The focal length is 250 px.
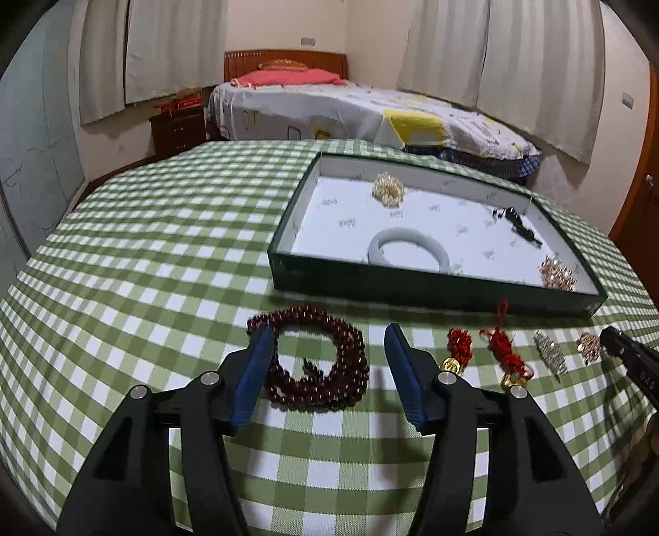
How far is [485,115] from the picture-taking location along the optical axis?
1.314m

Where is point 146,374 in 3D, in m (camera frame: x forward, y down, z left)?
(0.115, 0.066, 0.112)

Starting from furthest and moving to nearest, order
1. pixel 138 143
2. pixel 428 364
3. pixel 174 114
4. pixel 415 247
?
pixel 138 143
pixel 174 114
pixel 415 247
pixel 428 364

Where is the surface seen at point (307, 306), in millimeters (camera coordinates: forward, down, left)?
(160, 26, 14)

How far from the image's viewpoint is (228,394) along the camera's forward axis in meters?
0.067

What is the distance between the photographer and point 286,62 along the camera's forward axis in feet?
5.424

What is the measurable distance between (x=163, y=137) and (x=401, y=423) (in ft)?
7.225

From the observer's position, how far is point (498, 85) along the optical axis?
1.101m

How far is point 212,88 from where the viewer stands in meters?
1.672

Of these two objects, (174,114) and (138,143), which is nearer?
(174,114)

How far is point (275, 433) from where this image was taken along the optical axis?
0.105 metres

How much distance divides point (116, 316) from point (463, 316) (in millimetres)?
263

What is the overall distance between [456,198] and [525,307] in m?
0.199

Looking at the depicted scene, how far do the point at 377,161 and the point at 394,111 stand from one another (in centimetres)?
32.9

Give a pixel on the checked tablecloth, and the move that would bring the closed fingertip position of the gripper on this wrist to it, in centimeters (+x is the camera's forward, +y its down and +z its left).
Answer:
(165,256), offset (6.3, -4.4, 14.8)

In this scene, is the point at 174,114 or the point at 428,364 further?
the point at 174,114

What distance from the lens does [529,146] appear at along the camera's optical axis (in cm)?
105.0

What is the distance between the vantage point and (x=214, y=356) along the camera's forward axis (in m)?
0.133
